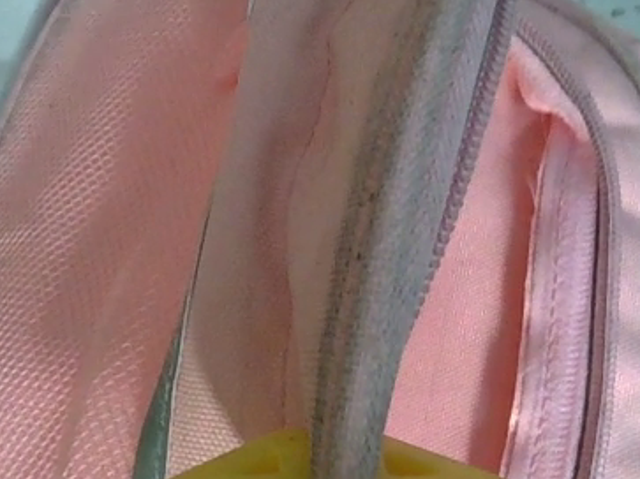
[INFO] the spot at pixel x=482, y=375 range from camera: 15.9 centimeters
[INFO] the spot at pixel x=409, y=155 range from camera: 8.3 centimeters
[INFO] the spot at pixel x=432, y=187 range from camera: 8.4 centimeters
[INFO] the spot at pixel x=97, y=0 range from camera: 19.8 centimeters
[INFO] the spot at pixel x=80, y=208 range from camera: 17.4 centimeters
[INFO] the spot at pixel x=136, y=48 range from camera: 19.0 centimeters
